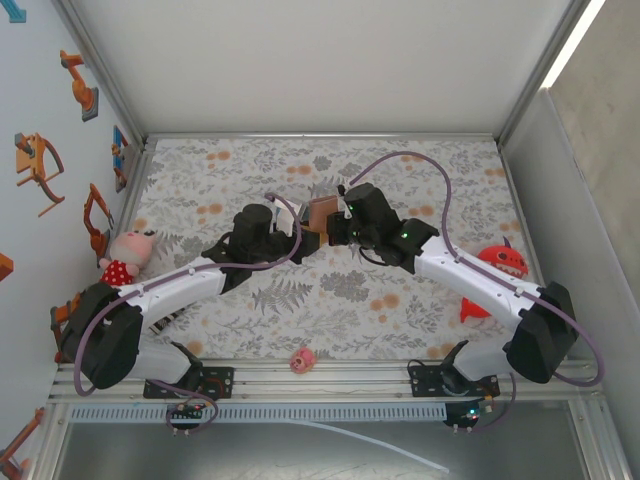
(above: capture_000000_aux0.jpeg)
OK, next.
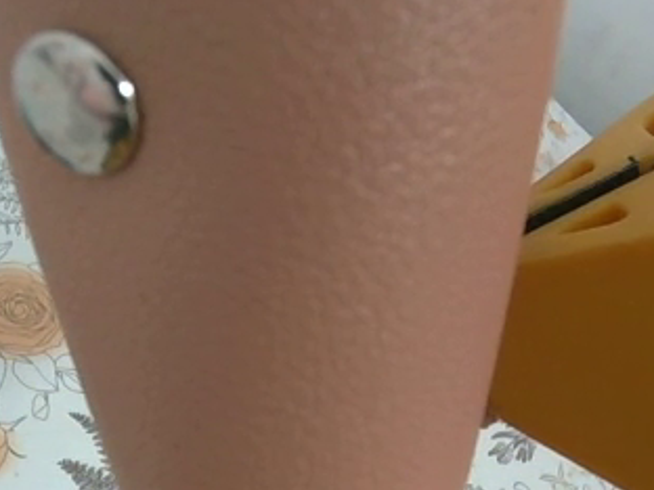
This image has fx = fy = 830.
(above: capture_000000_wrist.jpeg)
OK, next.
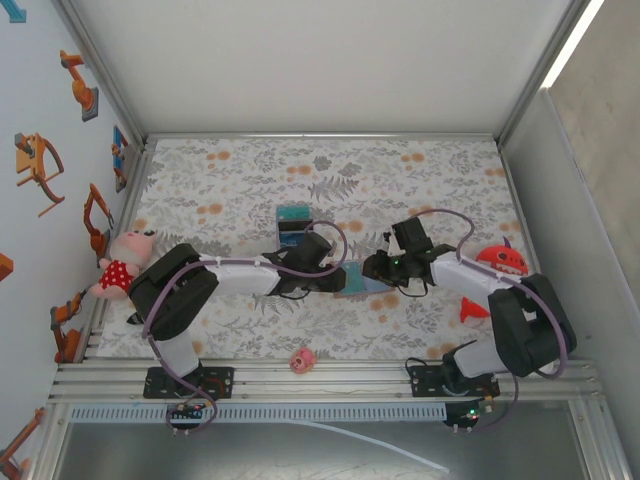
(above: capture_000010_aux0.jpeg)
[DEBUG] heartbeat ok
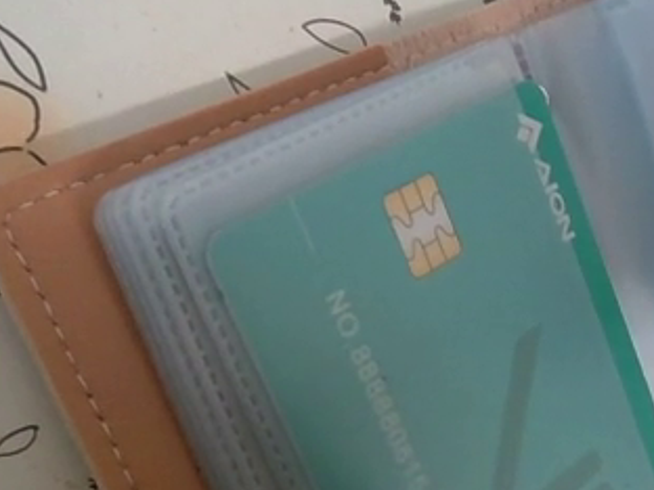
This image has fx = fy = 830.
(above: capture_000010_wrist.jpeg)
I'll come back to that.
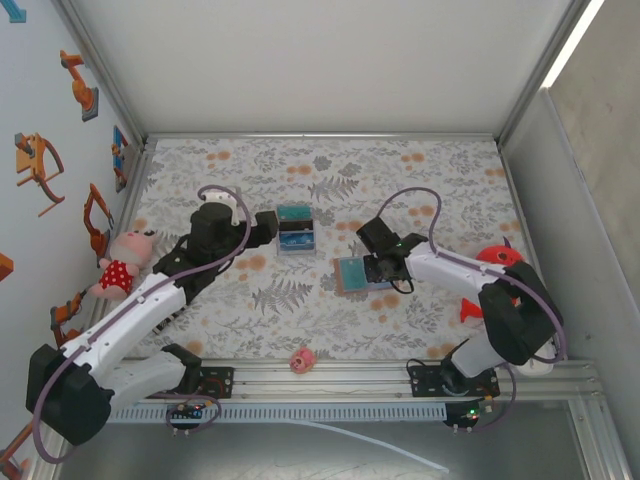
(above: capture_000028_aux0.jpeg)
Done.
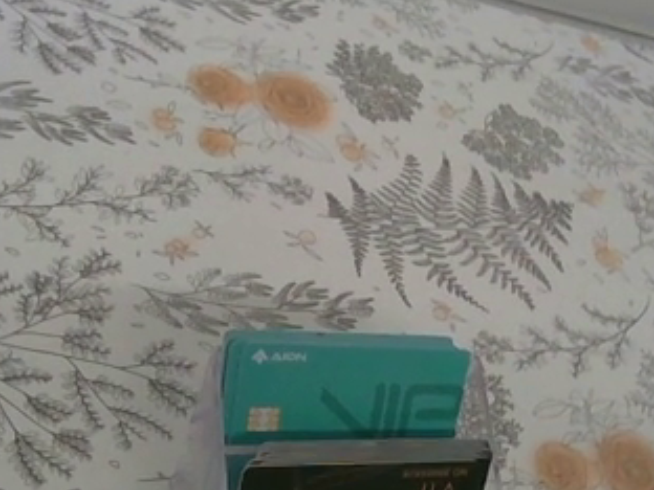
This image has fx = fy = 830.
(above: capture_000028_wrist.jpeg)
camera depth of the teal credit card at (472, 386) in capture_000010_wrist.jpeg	10.6 cm
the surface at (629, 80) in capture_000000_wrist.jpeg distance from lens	70.7 cm
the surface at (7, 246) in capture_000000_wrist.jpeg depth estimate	31.1 cm
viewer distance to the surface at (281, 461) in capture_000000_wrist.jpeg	4.1 cm
